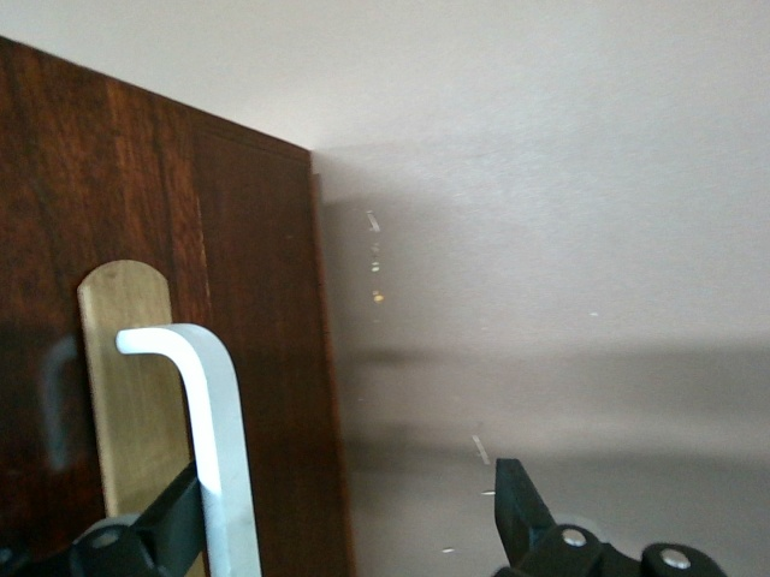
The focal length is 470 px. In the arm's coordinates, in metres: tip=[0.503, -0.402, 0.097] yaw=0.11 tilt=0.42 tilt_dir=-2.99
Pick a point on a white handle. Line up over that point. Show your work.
White handle: at (217, 446)
Where the gripper would land: (449, 384)
Offset right in the image: about -0.021 m
Offset up in the image: about 0.023 m, after correcting for the viewing angle (in raw pixels, the point is below the landing spot)
Image right, in the arm's axes = (cos(yaw), sin(yaw)) = (cos(0.11), sin(0.11)) = (0.994, 0.110)
Image up, in the arm's axes = (-sin(yaw), cos(yaw)) = (-0.110, 0.994)
Move = offset right * image right + offset up * image up = -0.021 * (0.994, 0.110) + 0.023 * (-0.110, 0.994) = (-0.023, 0.021) m
New position = tip + move = (0.503, -0.402) + (-0.023, 0.021) = (0.480, -0.381) m
Distance to move = sqrt((-0.023)^2 + 0.021^2) = 0.031 m
Already lined up (within 0.02 m)? 0.031 >= 0.02, so no
